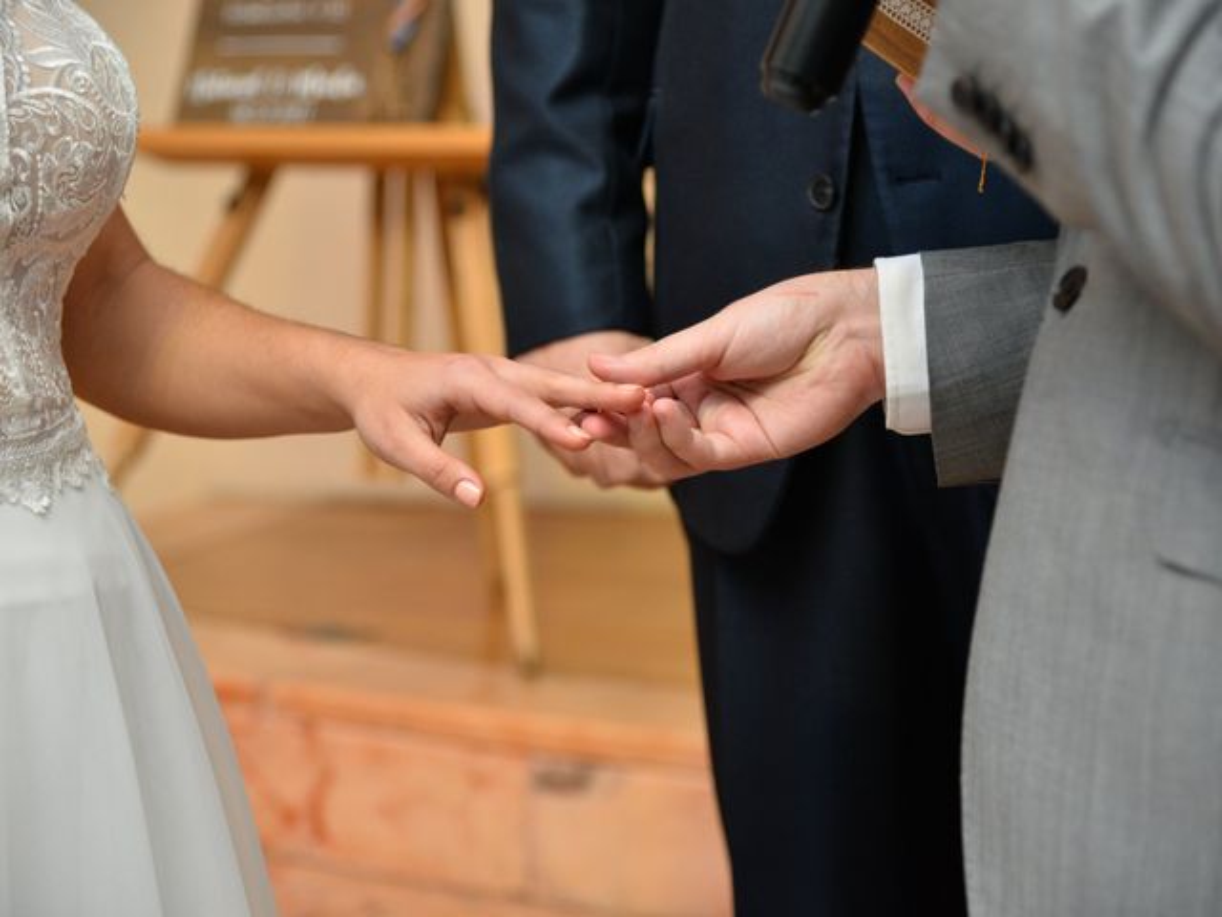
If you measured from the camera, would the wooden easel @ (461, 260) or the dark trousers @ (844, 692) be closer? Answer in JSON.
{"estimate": "dark trousers"}
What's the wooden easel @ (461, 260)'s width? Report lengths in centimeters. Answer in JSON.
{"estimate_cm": 56.6}
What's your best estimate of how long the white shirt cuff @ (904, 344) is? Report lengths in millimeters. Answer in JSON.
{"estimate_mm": 105}
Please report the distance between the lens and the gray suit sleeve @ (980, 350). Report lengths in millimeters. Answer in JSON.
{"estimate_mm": 1506}
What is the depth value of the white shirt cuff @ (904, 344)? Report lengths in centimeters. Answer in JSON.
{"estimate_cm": 152.2}
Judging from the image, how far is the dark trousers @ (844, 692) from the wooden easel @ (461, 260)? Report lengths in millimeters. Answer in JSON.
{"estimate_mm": 1432}
